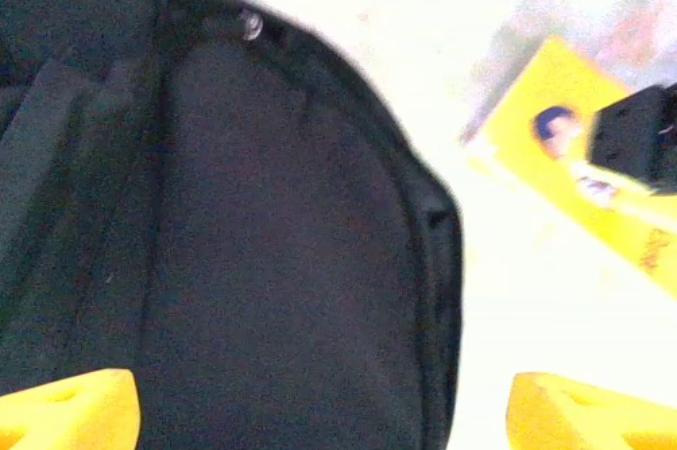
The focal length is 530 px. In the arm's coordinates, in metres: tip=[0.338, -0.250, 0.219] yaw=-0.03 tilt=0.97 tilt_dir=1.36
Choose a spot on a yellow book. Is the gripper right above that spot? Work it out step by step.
Yellow book: at (538, 92)
Going straight down, the gripper lands at: (232, 408)
Gap right in the image ~ 0.220 m
Gap up in the image ~ 0.237 m
Image right, in the arm's axes = (cos(yaw), sin(yaw)) = (cos(-0.03), sin(-0.03)) = (1.000, -0.030)
Image up, in the arm's axes = (-sin(yaw), cos(yaw)) = (0.030, 1.000)
Move = gap right * image right + gap up * image up = 0.220 * (1.000, -0.030) + 0.237 * (0.030, 1.000) = (0.227, 0.230) m
New position = tip + move = (0.338, -0.250) + (0.227, 0.230) = (0.565, -0.020) m
Distance to move = sqrt(0.227**2 + 0.230**2) = 0.323 m
Lined up (within 0.02 m)? 0.323 >= 0.02, so no
